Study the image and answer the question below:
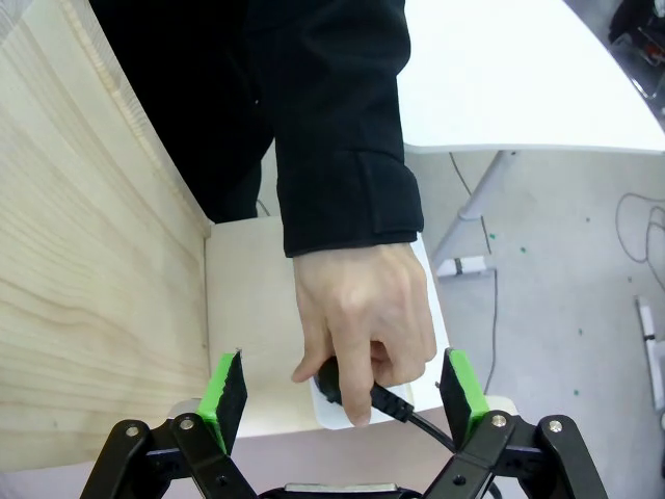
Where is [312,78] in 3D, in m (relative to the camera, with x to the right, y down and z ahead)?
(-0.012, -0.106, 0.204)

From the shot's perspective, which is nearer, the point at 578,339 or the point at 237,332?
the point at 237,332

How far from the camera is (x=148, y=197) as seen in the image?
219mm

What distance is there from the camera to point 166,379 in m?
0.207

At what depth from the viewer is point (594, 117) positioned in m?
0.504

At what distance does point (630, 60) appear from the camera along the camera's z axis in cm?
175.7

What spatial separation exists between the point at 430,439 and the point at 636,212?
1904 mm

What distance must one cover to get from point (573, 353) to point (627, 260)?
58.4 centimetres

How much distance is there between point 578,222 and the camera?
4.731 ft

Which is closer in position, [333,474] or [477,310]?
[333,474]

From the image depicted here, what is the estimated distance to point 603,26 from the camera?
1.802m

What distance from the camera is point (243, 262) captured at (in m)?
0.335

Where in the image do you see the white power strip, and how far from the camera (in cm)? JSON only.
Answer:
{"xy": [324, 416], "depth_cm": 28.9}

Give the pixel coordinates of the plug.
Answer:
(333, 377)

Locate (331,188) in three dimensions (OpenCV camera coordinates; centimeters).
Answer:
(-0.1, -3.9, 20.9)

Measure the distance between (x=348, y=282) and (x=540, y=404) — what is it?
1.320m

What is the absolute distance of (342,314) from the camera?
0.203 m

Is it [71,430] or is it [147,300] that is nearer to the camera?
[71,430]

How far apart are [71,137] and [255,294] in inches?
8.50
